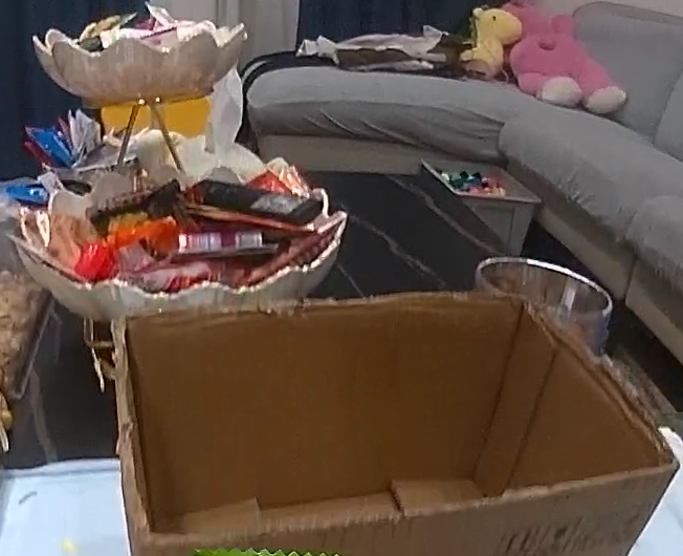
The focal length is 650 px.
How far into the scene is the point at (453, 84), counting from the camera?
6.8 feet
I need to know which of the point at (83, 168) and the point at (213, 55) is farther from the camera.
the point at (83, 168)
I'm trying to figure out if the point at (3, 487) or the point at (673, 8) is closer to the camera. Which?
the point at (3, 487)
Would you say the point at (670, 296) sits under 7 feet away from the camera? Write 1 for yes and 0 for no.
1
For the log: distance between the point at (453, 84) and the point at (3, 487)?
6.4 feet
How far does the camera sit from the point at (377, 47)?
6.8 feet
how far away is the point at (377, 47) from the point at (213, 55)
5.5 feet
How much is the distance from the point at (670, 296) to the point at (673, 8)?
5.6 feet
